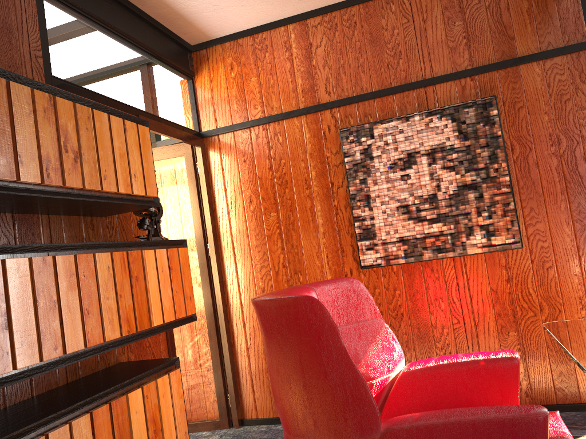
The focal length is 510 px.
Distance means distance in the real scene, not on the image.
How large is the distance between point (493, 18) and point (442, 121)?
25.9 inches

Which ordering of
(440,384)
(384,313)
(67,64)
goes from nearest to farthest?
(440,384) → (67,64) → (384,313)

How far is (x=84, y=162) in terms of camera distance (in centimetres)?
180

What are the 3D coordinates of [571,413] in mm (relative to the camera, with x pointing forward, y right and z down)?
(2717, 1493, 1040)

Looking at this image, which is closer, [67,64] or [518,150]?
[67,64]

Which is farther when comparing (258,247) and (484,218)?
(258,247)

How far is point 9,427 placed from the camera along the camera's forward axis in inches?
56.7

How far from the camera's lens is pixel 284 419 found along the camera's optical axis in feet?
4.54

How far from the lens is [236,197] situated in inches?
133

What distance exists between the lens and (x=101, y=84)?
2528 millimetres

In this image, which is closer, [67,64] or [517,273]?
[67,64]

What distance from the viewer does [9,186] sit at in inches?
59.5

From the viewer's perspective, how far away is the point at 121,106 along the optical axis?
2.64 metres

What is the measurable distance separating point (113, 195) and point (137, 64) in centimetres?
121

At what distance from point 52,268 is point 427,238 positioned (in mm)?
2041

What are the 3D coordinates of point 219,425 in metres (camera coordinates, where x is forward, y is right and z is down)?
(3.30, -0.48, 1.34)

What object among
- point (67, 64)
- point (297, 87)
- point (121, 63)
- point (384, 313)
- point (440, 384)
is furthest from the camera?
point (297, 87)

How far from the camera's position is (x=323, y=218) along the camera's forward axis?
320 centimetres

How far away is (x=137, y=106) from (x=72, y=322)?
60.1 inches

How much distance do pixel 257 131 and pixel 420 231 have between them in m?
1.24

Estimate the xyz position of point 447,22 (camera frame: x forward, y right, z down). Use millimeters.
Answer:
(2993, 913, -1163)

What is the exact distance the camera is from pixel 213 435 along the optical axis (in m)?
3.22

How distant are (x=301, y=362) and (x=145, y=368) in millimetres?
1025
